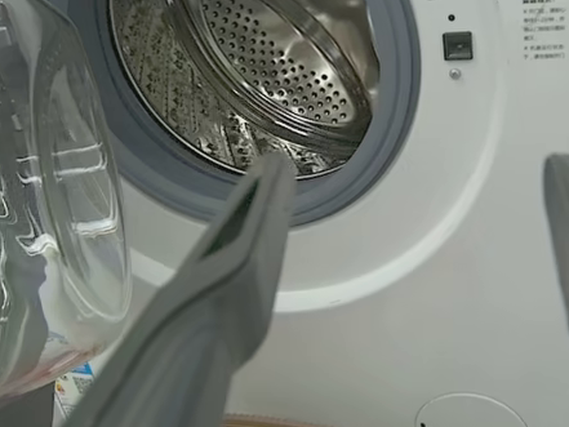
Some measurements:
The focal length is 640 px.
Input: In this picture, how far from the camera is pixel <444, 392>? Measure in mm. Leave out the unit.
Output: 622
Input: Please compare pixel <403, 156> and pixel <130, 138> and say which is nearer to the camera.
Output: pixel <403, 156>
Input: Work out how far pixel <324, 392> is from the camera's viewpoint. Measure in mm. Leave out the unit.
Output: 676
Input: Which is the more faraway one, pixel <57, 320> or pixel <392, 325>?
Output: pixel <392, 325>
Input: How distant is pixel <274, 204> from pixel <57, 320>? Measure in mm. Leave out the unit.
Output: 326
